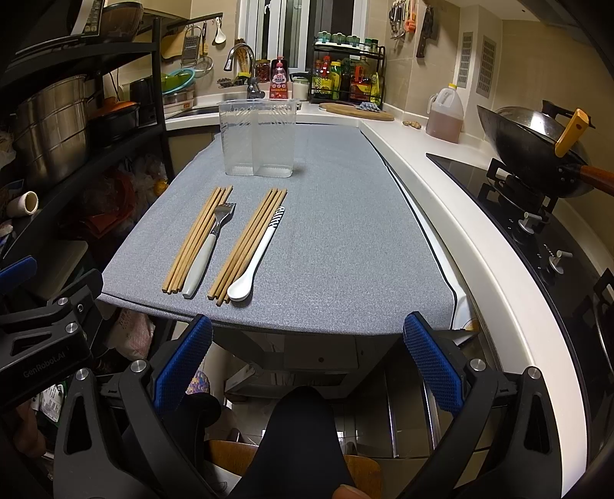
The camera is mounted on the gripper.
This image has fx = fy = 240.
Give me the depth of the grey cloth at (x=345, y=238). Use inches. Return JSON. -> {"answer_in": 12.5}
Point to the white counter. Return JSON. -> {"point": [441, 199]}
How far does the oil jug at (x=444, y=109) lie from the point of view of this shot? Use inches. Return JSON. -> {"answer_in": 26.3}
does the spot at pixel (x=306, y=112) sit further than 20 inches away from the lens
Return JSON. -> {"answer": true}
